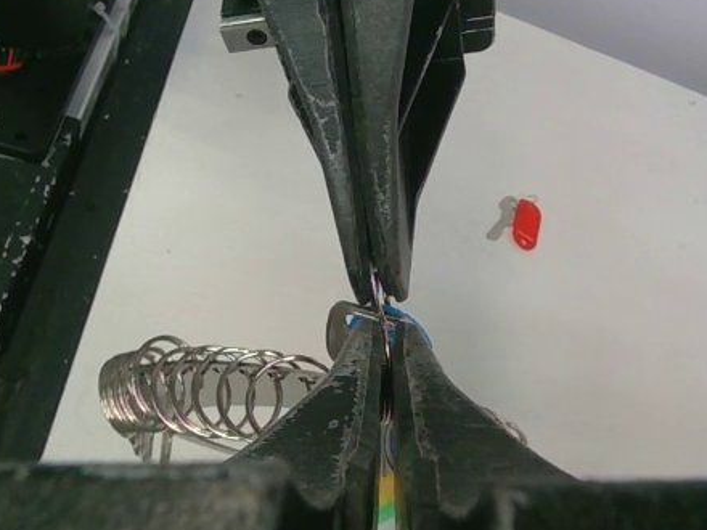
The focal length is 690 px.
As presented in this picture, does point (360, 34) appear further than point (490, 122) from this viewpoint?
No

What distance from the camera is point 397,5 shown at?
0.140 metres

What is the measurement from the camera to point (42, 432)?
345 millimetres

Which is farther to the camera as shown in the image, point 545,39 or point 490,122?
point 545,39

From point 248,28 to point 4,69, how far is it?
0.294 m

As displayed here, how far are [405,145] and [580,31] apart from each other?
0.698m

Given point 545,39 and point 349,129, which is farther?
point 545,39

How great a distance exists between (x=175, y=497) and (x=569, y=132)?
63.9cm

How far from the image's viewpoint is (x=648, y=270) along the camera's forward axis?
561mm

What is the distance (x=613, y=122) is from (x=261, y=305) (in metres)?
0.423

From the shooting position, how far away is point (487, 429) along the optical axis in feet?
0.290

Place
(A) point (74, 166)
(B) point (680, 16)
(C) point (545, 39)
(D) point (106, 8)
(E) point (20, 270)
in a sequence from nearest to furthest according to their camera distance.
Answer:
(E) point (20, 270), (A) point (74, 166), (D) point (106, 8), (C) point (545, 39), (B) point (680, 16)

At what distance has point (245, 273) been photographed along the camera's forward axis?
427 millimetres

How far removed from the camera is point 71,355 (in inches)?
14.56

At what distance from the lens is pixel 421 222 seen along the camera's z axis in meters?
0.500

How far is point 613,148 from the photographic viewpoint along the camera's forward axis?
634 millimetres

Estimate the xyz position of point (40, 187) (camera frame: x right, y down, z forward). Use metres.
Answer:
(-0.179, -0.045, 0.408)

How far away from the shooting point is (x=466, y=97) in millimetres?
596

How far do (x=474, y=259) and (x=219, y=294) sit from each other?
18.9 centimetres

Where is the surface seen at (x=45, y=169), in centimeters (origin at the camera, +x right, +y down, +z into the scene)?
(-17.9, -5.6, 41.5)

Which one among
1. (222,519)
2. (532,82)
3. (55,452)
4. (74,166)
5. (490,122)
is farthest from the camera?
(532,82)

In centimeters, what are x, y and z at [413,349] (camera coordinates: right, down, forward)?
(1.1, 1.5, 12.3)

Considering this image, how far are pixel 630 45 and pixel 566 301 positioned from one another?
431 mm
